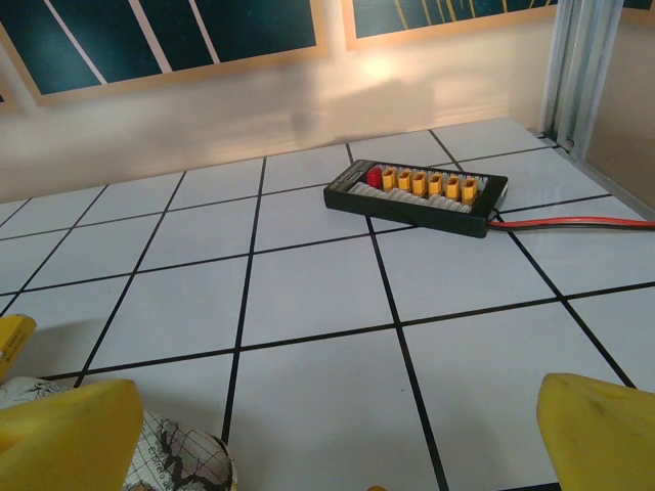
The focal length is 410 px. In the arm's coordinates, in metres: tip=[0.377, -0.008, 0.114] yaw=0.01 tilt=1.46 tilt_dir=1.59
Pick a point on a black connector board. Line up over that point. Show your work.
Black connector board: pixel (418, 194)
Going straight down, the gripper lands: below the picture
Offset right in the picture ~ 0.063 m
Offset up in the picture ~ 0.246 m
Picture right, in the arm's axes = (cos(yaw), sin(yaw)) = (cos(0.01), sin(0.01)) = (1.000, 0.010)
Picture up, in the arm's axes = (-sin(yaw), cos(yaw)) = (-0.010, 1.000)
Move = offset right * picture right + offset up * picture up = 0.063 * (1.000, 0.010) + 0.246 * (-0.010, 1.000) = (0.061, 0.247) m
Goal = tip + move = (0.377, -0.008) + (0.061, 0.247) = (0.438, 0.239) m
Length of the move = sqrt(0.061**2 + 0.247**2) = 0.254 m
Lined up already (within 0.02 m)? 0.254 >= 0.02, so no
